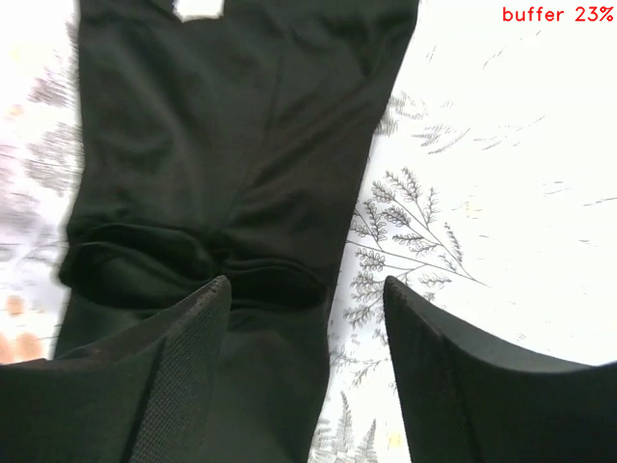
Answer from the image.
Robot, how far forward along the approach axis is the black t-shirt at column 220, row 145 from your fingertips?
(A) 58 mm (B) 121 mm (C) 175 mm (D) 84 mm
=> (B)
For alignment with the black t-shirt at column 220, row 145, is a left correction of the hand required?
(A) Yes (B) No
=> (A)
